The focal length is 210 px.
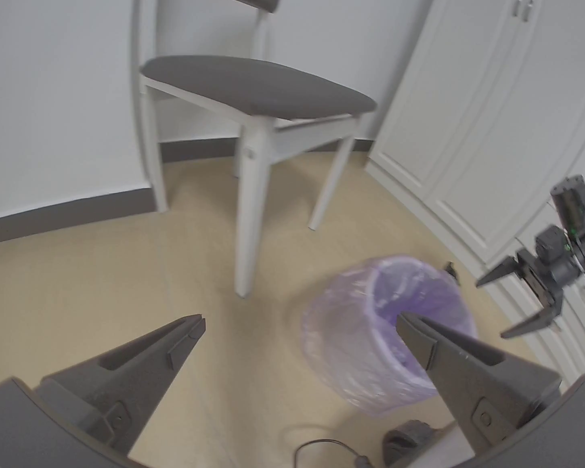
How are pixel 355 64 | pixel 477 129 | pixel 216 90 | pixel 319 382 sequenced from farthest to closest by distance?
pixel 355 64 → pixel 477 129 → pixel 319 382 → pixel 216 90

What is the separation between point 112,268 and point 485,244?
4.197 ft

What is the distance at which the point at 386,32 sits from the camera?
28.17 inches

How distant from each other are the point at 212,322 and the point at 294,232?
0.370m

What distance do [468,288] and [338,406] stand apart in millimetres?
714

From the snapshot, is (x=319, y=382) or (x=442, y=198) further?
(x=442, y=198)

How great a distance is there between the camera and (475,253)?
2.346ft

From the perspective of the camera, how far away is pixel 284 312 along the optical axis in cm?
49.8

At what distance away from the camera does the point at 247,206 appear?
0.294m

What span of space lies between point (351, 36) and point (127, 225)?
116.7 cm

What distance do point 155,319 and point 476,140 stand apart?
1.176 metres

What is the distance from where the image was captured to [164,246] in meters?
0.529

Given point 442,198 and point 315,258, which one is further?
point 442,198

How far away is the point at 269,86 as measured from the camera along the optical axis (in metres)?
0.220

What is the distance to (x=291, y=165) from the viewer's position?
0.975 meters

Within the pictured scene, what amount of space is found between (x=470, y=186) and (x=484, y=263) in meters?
0.336

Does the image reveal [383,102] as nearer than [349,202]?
No

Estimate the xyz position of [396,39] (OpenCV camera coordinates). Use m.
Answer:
(0.556, -1.025, 0.762)

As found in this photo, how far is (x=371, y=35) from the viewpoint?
706mm

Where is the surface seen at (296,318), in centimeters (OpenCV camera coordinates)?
(0.9, 20.5, 49.5)

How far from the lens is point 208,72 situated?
0.217 metres

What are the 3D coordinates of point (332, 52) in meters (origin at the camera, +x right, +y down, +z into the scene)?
(0.177, -0.798, 0.719)

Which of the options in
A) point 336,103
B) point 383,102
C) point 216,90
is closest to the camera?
point 216,90
